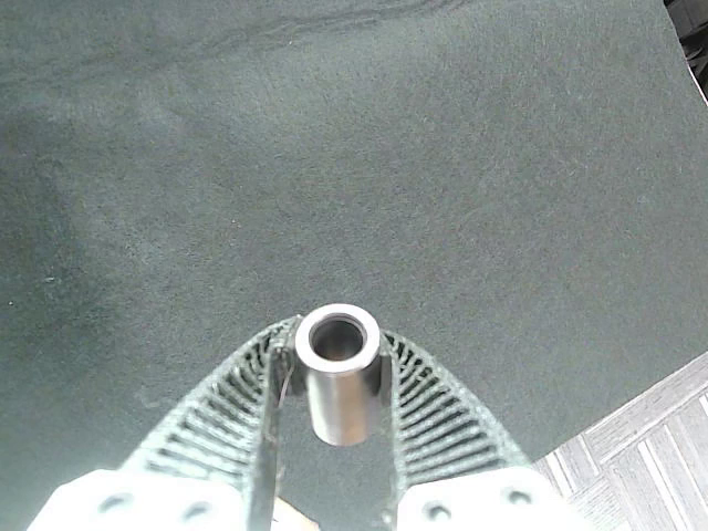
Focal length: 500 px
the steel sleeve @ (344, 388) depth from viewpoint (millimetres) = 116
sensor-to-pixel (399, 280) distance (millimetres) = 301
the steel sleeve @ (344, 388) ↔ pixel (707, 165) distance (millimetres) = 411
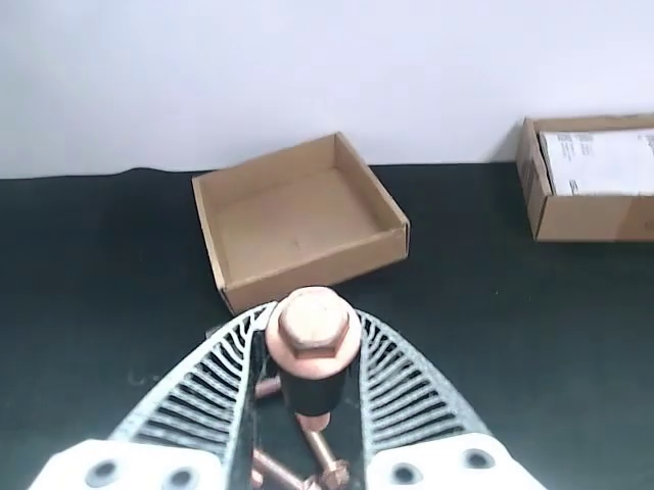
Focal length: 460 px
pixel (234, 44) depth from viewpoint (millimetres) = 424
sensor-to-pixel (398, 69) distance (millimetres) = 418
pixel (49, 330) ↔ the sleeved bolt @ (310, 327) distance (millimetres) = 378
